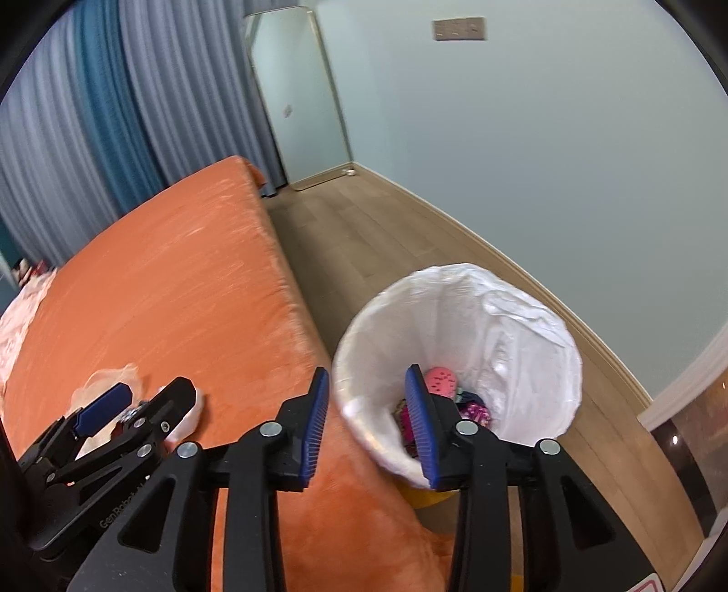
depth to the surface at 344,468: 23.8cm
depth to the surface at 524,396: 31.8cm
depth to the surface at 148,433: 8.8cm
